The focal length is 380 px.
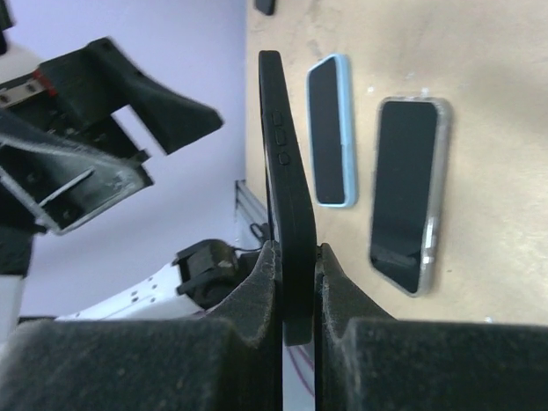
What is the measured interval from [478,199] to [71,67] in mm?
300

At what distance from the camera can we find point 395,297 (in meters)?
0.329

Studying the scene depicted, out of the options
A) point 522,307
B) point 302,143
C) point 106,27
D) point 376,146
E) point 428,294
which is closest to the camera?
point 522,307

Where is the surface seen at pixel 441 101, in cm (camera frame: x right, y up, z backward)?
(11.3, 7.0, -25.0)

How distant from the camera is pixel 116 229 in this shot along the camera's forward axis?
0.766 meters

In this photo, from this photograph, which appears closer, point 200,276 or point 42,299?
point 200,276

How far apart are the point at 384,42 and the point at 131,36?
49.1 cm

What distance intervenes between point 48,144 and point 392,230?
245 millimetres

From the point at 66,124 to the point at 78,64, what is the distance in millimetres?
46

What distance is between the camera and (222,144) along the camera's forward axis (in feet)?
2.524

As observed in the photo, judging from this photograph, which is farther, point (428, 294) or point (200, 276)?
point (200, 276)

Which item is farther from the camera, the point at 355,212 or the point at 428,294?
the point at 355,212

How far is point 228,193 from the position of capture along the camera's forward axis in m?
0.816

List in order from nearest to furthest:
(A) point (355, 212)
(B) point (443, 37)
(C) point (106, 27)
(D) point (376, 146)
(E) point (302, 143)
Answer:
1. (B) point (443, 37)
2. (D) point (376, 146)
3. (A) point (355, 212)
4. (E) point (302, 143)
5. (C) point (106, 27)

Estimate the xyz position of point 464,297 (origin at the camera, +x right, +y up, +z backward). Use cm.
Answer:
(13.2, -6.3, -25.2)

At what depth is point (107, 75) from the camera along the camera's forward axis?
0.302m

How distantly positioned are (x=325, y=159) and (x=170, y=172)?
435 mm

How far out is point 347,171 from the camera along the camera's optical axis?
14.48 inches

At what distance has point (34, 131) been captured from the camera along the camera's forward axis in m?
0.235

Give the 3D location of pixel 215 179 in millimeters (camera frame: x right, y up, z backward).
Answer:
(-117, 54, -795)

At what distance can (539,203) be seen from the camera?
0.195 m

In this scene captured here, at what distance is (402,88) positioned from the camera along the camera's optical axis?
29.4 centimetres

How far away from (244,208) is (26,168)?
0.544 metres
